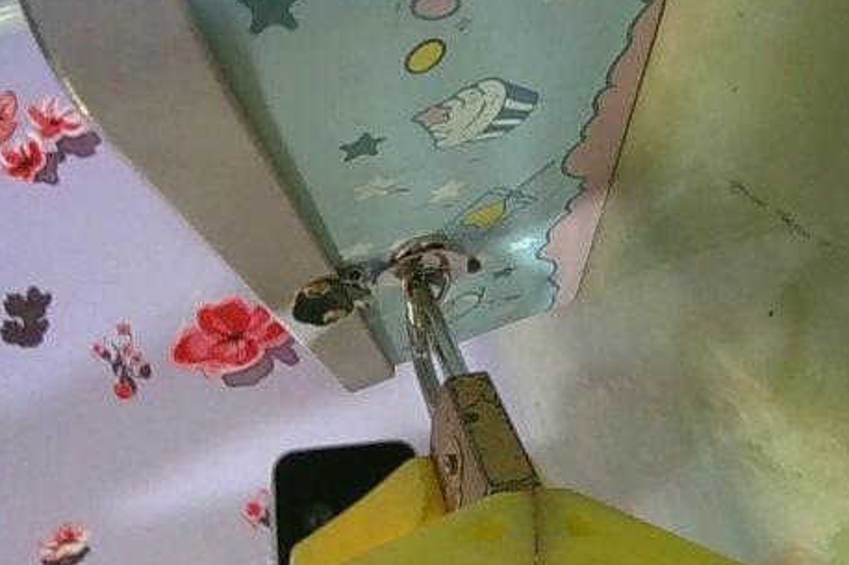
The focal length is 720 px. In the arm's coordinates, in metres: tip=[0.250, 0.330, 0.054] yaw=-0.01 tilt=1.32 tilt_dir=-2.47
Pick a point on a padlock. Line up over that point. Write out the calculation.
Padlock: at (475, 438)
Where the gripper would land: (827, 414)
Offset right in the image ≈ -0.015 m
Offset up in the image ≈ -0.005 m
Image right, in the arm's axes = (cos(yaw), sin(yaw)) = (cos(-0.01), sin(-0.01)) = (1.000, -0.010)
Image up, in the arm's axes = (-sin(yaw), cos(yaw)) = (0.010, 1.000)
Move = offset right × image right + offset up × image up = -0.015 × (1.000, -0.010) + (-0.005) × (0.010, 1.000) = (-0.015, -0.005) m
Target = tip + move = (0.250, 0.330) + (-0.015, -0.005) = (0.235, 0.325) m
Length of the move = √((-0.015)² + (-0.005)²) = 0.016 m
Lined up to begin with (within 0.02 m)? 0.016 < 0.02, so yes
